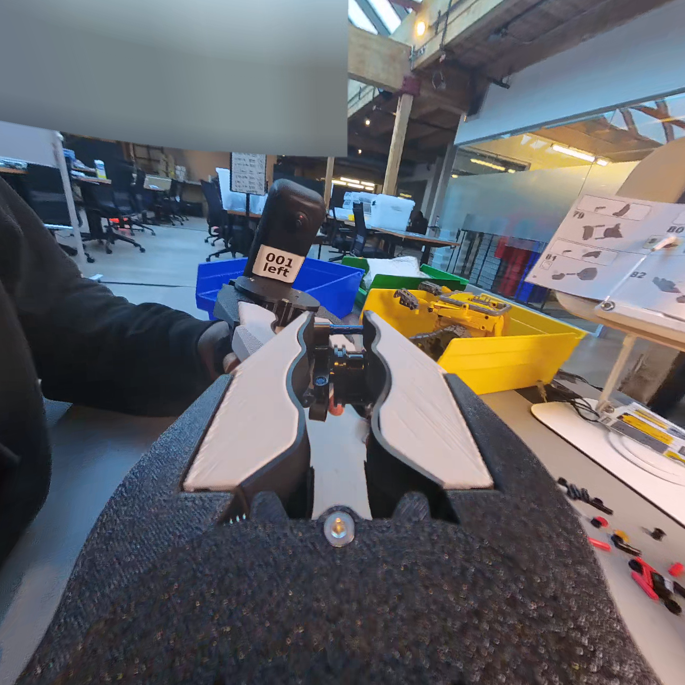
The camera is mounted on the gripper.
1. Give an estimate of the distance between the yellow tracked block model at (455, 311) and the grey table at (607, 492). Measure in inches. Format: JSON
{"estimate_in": 10.3}
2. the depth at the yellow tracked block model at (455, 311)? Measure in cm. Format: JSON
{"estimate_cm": 43.0}
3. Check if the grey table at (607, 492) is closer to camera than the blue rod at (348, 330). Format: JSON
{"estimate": false}
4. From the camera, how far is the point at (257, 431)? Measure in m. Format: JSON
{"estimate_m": 0.074}
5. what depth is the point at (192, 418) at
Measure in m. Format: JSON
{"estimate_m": 0.078}
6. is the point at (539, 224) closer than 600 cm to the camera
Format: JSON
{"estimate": true}
